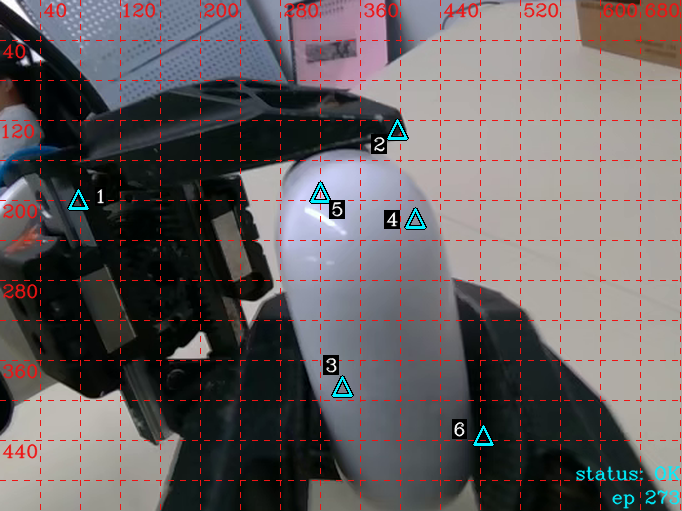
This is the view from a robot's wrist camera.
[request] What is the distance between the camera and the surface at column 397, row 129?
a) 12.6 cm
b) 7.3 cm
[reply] b) 7.3 cm
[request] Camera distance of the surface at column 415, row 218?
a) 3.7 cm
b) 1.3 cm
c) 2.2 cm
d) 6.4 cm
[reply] d) 6.4 cm
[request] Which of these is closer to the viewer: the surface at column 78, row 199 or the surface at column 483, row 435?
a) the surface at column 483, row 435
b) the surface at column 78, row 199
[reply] a) the surface at column 483, row 435
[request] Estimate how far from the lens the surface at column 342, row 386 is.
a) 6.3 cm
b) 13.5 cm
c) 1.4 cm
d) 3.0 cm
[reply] a) 6.3 cm
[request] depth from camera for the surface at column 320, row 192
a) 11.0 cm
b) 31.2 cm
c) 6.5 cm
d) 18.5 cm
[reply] c) 6.5 cm
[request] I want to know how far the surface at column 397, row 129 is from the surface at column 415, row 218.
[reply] 1.7 cm
